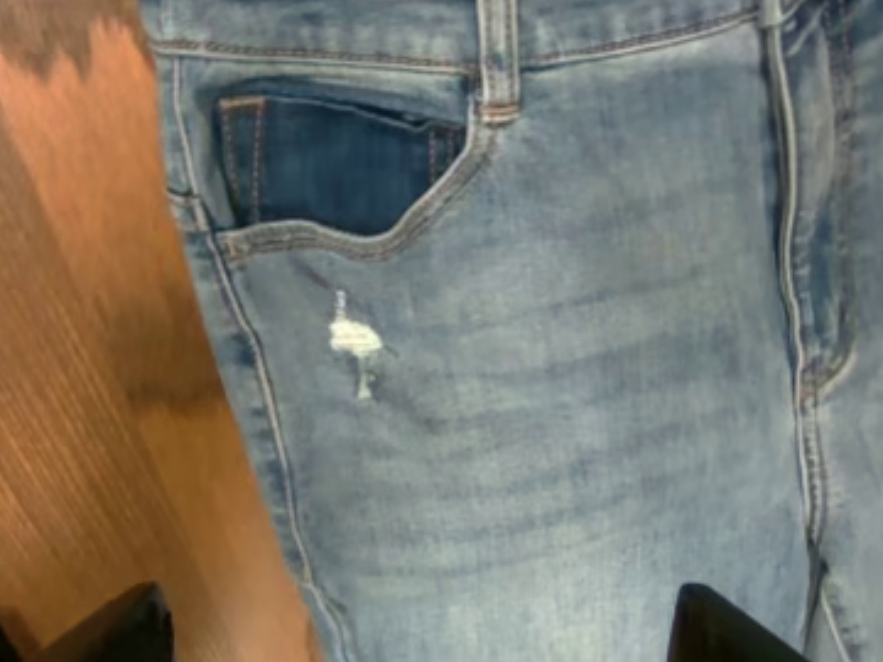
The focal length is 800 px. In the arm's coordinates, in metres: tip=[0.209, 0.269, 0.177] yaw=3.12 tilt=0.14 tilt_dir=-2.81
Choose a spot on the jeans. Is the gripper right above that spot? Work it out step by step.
Jeans: pixel (626, 391)
Going straight down, the gripper lands at: (353, 219)
Error right in the picture: about 0.105 m
Error up in the picture: about -0.072 m
Picture right, in the arm's axes = (cos(yaw), sin(yaw)) = (cos(3.12), sin(3.12)) = (-1.000, 0.022)
Picture up, in the arm's axes = (-sin(yaw), cos(yaw)) = (-0.022, -1.000)
Move = error right * picture right + error up * picture up = 0.105 * (-1.000, 0.022) + (-0.072) * (-0.022, -1.000) = (-0.103, 0.074) m
Target = tip + move = (0.209, 0.269) + (-0.103, 0.074) = (0.106, 0.343) m
Distance to move = sqrt((-0.103)^2 + 0.074^2) = 0.127 m
Lined up (within 0.02 m)? 0.127 >= 0.02, so no
